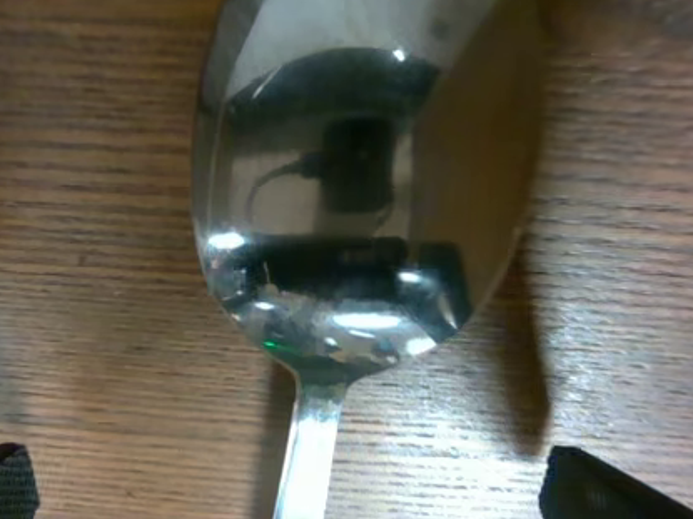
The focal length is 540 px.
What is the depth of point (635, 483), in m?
0.076
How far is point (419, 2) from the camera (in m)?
0.064
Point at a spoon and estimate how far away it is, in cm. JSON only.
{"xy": [366, 122], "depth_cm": 6.7}
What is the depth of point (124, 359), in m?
0.097
